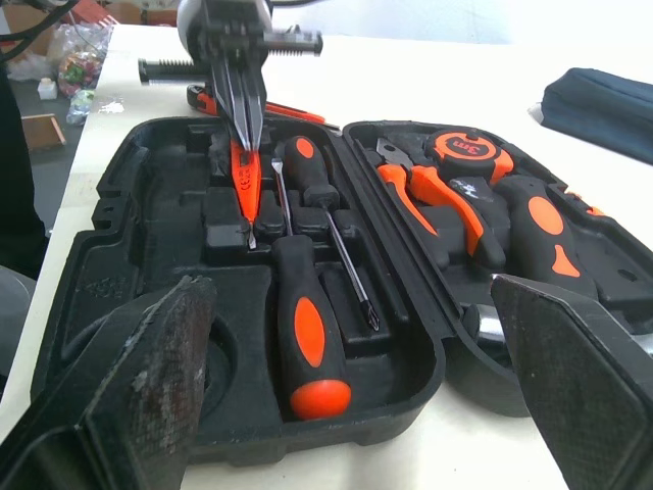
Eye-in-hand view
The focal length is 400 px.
Pixel (380, 313) from pixel (474, 474), distance? In inches, please. Use a full sentence.

The real-world distance between pixel (380, 313) and pixel (474, 474) is approximately 3 inches.

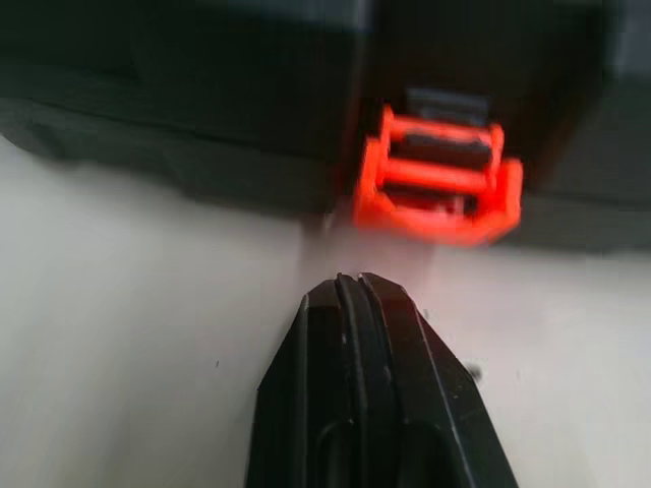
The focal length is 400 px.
Pixel (305, 106) from pixel (97, 179), distance? In inches, please. Use a full sentence.

The real-world distance between pixel (305, 106) and pixel (97, 179) is approximately 3 inches.

